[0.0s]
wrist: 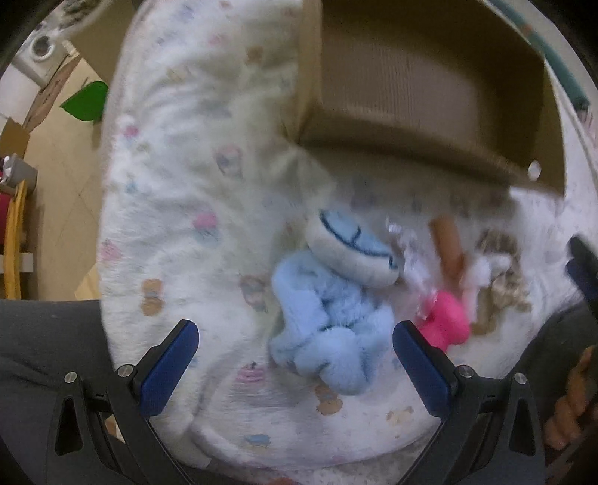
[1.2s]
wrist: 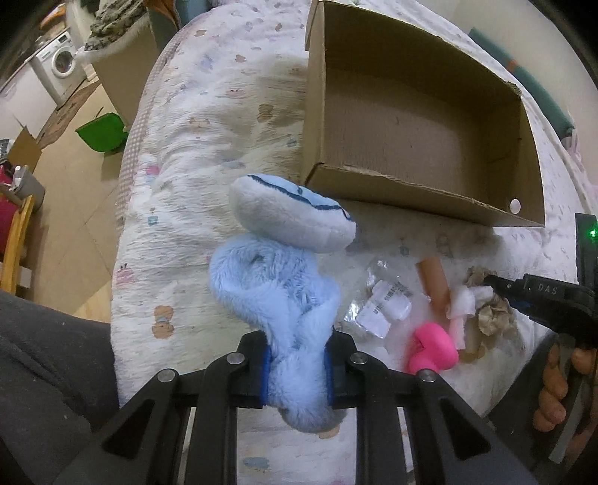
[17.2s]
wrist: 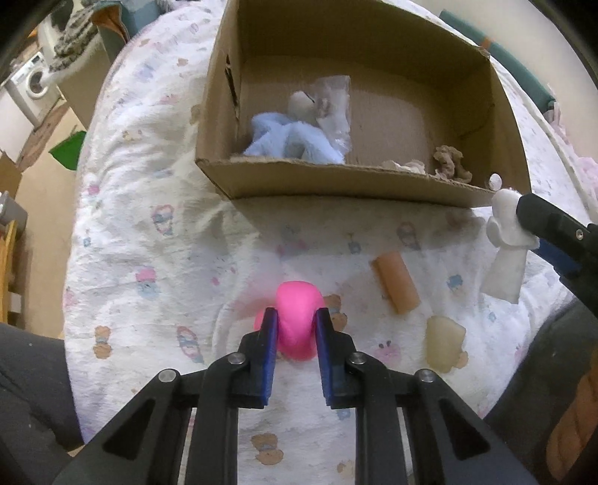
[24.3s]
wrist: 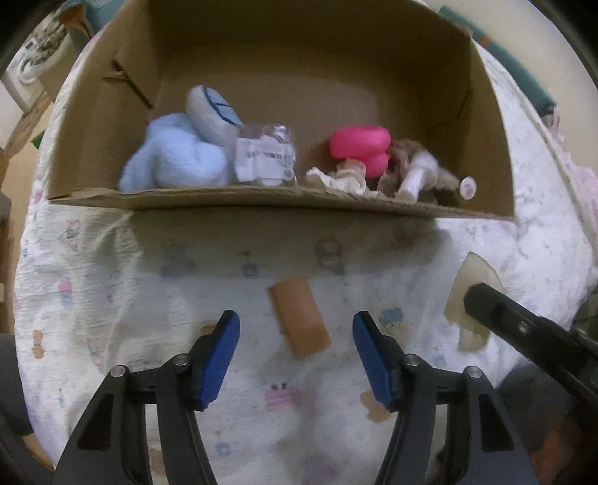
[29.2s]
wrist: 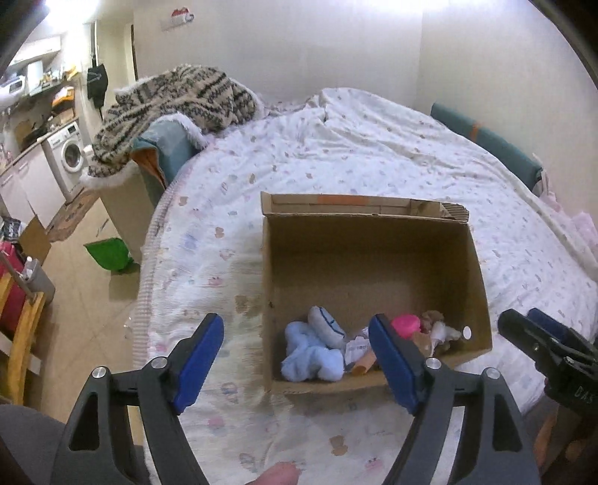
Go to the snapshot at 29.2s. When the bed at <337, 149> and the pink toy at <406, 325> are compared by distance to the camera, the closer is the pink toy.
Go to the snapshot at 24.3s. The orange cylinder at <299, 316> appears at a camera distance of 14.4 cm.
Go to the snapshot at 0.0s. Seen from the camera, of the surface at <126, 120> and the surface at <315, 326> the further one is the surface at <126, 120>.
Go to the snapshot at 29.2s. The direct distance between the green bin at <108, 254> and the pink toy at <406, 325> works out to 119.1 cm.
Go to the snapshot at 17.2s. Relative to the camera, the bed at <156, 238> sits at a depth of 15.7 cm.
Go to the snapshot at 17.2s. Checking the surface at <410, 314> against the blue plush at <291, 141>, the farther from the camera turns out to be the surface at <410, 314>.
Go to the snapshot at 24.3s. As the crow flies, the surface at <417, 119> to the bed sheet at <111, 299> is 32.3 cm.
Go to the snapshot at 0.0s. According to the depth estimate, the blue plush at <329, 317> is 13.4 cm from the camera.
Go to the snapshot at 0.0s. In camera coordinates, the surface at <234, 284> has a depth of 15.6 cm.
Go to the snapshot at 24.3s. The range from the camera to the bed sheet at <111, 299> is 12.3 cm.
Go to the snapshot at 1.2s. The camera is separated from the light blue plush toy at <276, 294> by 9.3 cm.
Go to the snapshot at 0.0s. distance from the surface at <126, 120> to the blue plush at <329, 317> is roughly 25.8 cm
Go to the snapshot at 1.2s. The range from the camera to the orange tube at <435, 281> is 19.2 cm.
